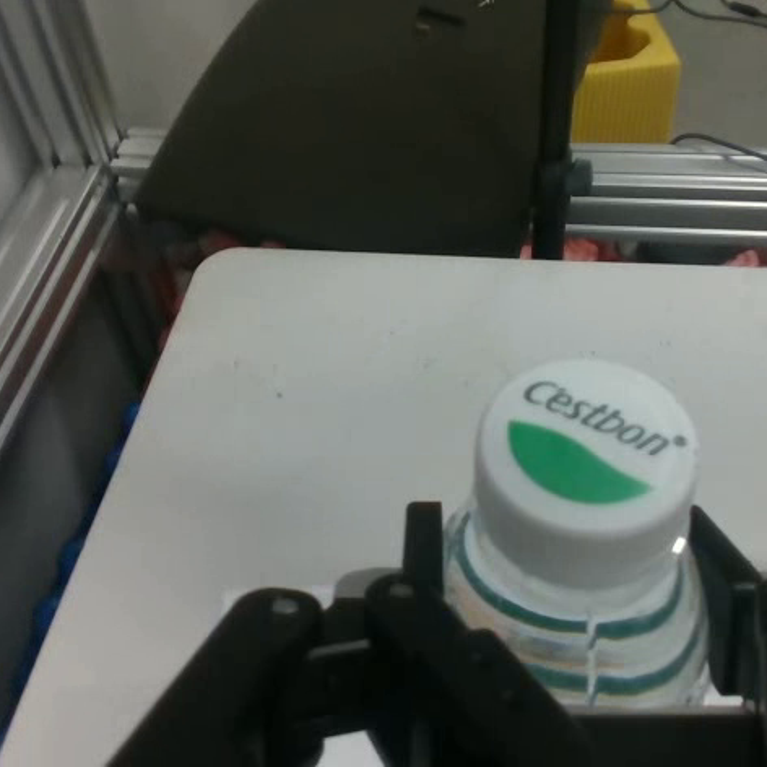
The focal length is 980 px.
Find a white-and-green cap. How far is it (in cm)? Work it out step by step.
Location: (587, 442)
Opposite edges: (581, 585), (591, 361)
Size in the image = √((591 − 581)² + (585 − 361)²) = 224 px
True size ≈ 3.7 cm
Distance = focal length × true size ÷ size in the image = 980 × 3.7 ÷ 224 = 16.2 cm
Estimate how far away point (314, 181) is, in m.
0.782
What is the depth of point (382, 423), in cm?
60.9
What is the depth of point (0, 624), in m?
0.860
